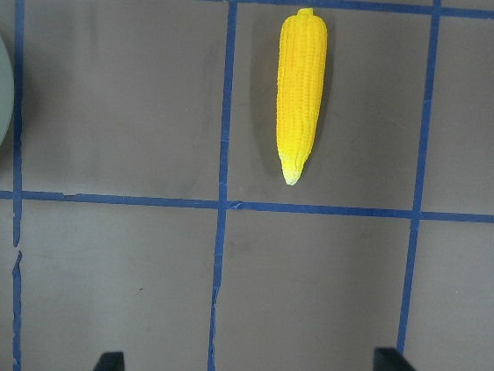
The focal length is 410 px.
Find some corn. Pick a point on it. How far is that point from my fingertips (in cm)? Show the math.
Where the fingertips would meet: at (246, 359), depth ≈ 16.0 cm
Corn: at (303, 41), depth ≈ 42.9 cm
Forward = object depth − fingertip depth = 42.9 − 16.0 = 26.9 cm
Right of the fingertips ≈ 8.0 cm
Down from the fingertips ≈ -23.8 cm
Total distance = √(forward² + right² + down²) = √(26.9² + 8.0² + (-23.8)²) = 36.8 cm
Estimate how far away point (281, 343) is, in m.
0.513
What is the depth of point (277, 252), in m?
0.500
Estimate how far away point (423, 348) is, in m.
0.517
